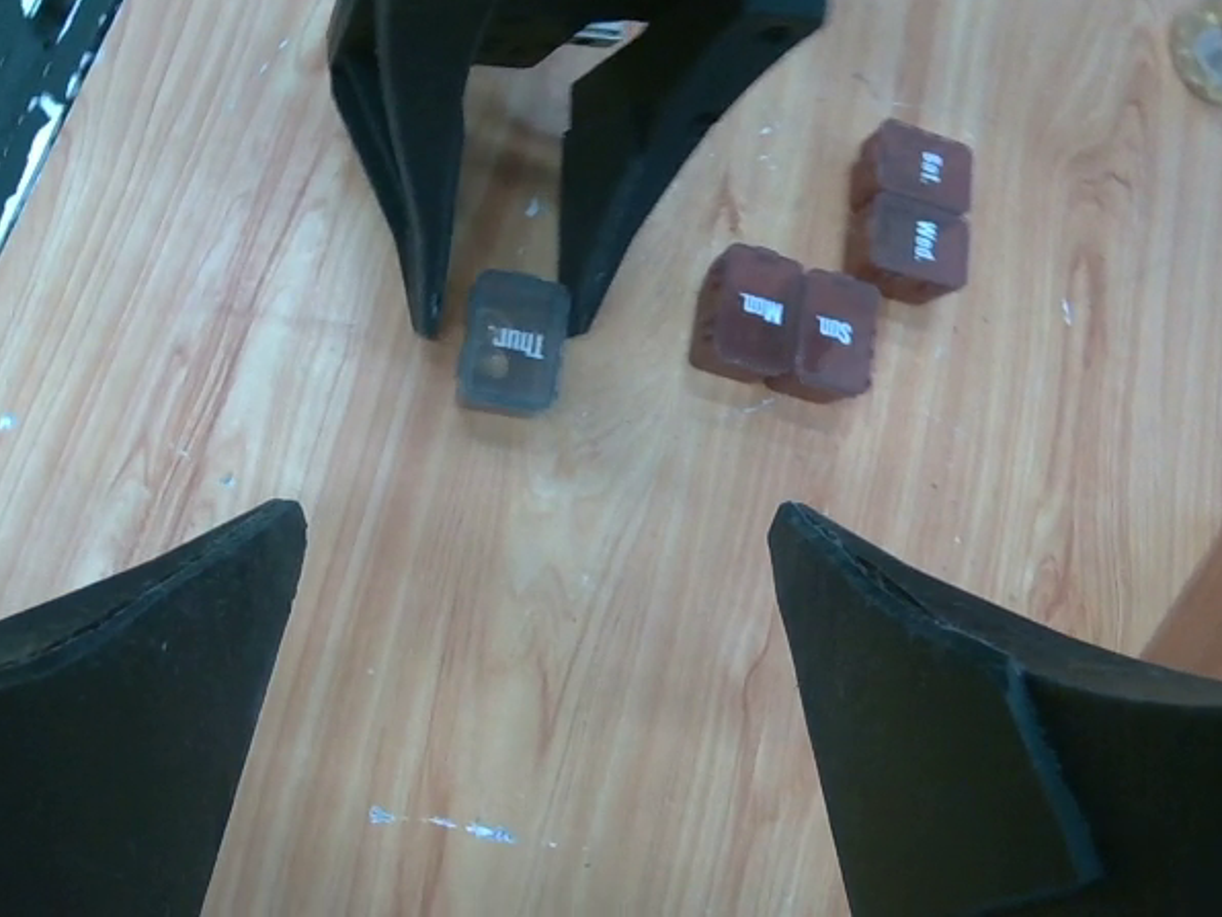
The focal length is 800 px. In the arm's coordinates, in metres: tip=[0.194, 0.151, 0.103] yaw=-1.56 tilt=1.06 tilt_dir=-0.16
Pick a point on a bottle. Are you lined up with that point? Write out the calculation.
Bottle: pixel (1200, 29)
Going straight down, the gripper lands at: (454, 535)
Offset right in the picture: about 0.334 m
Offset up in the picture: about 0.231 m
Picture right, in the arm's axes = (cos(yaw), sin(yaw)) = (cos(-1.56), sin(-1.56)) = (0.011, -1.000)
Picture up, in the arm's axes = (-sin(yaw), cos(yaw)) = (1.000, 0.011)
Move = offset right * picture right + offset up * picture up = 0.334 * (0.011, -1.000) + 0.231 * (1.000, 0.011) = (0.235, -0.331) m
New position = tip + move = (0.194, 0.151) + (0.235, -0.331) = (0.429, -0.180) m
Length of the move = sqrt(0.235^2 + (-0.331)^2) = 0.406 m
Lined up (within 0.02 m)? 0.406 >= 0.02, so no
